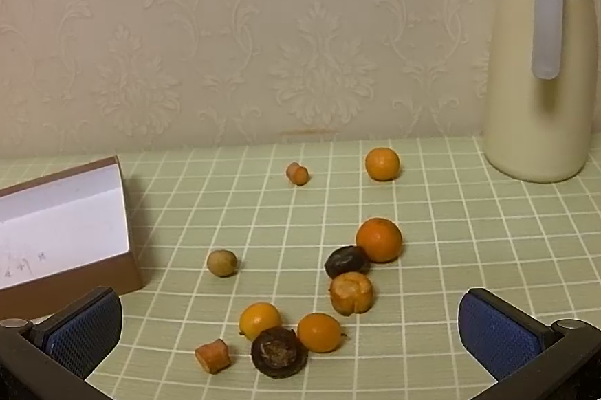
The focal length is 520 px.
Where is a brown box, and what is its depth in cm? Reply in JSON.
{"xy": [23, 250], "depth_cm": 53.6}
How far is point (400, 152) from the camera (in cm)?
63.9
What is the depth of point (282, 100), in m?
0.681
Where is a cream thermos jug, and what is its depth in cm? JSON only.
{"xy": [542, 64], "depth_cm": 43.3}
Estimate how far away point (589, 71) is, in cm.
47.6
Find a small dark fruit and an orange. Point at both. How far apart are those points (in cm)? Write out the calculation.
Small dark fruit: at (347, 259), depth: about 44.3 cm
Orange: at (381, 240), depth: about 45.6 cm
Gap in the image plane: about 3.5 cm
Depth gap = 45.6 - 44.3 = 1.3 cm
Distance = sqrt(gap in the image plane^2 + depth gap^2) = sqrt(3.5^2 + 1.3^2) = 3.7 cm
